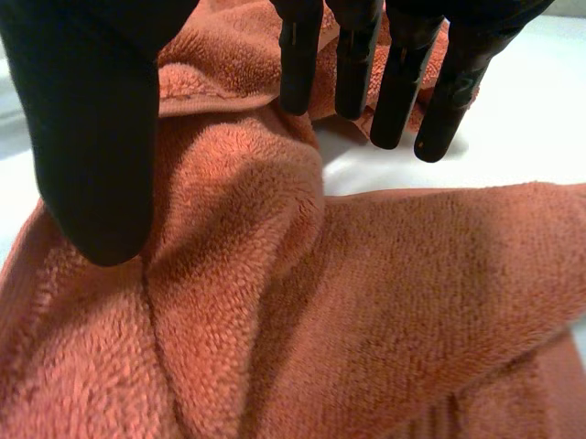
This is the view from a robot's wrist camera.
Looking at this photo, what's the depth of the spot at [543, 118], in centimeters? Around 31 centimeters
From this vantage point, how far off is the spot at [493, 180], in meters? Around 0.26 meters
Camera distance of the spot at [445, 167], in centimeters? Around 27 centimeters
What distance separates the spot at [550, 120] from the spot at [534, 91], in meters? Around 0.06 meters
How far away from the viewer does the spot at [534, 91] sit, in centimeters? Around 35 centimeters
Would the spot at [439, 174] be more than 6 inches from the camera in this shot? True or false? True
